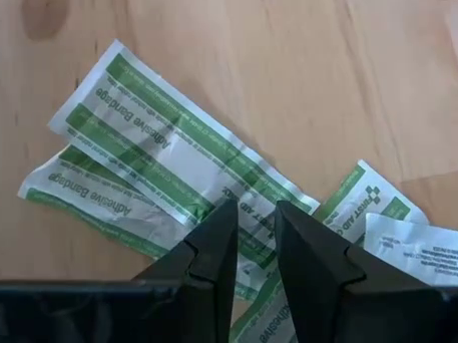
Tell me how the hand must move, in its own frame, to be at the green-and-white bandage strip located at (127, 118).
The fingertips will meet the green-and-white bandage strip located at (127, 118) after a gripper-frame move of 3.8 centimeters left, 3.7 centimeters up and 0.8 centimeters back.

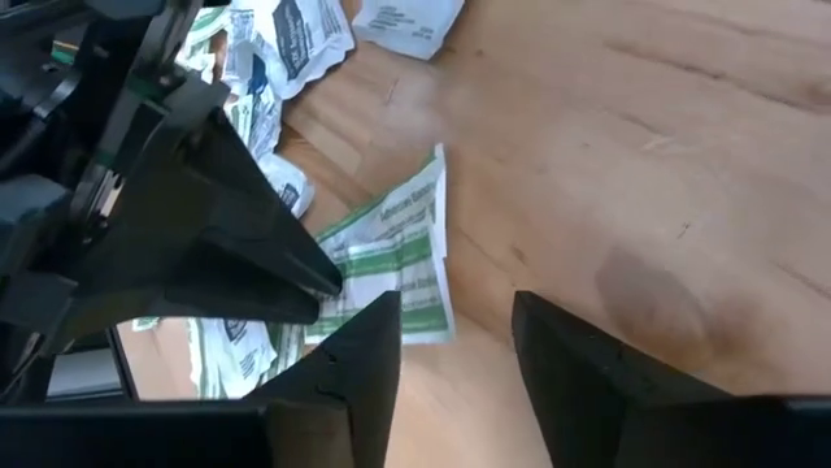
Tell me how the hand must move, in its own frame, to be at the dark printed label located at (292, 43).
The fingertips will meet the dark printed label located at (292, 43) after a gripper-frame move of 6.9 centimeters left, 7.0 centimeters up and 10.8 centimeters forward.

